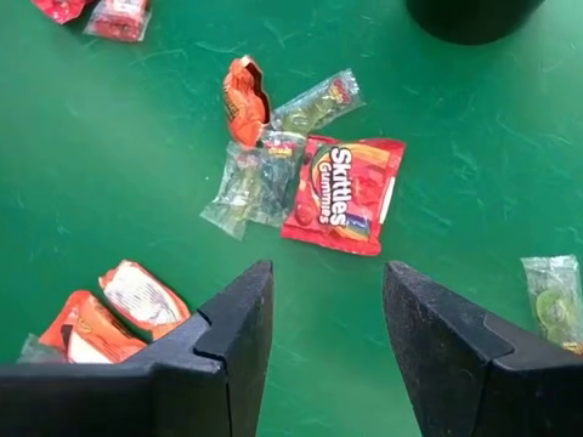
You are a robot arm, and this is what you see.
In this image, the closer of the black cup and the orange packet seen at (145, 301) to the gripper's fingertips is the orange packet.
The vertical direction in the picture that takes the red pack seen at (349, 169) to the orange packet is down.
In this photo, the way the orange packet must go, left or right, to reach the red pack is right.
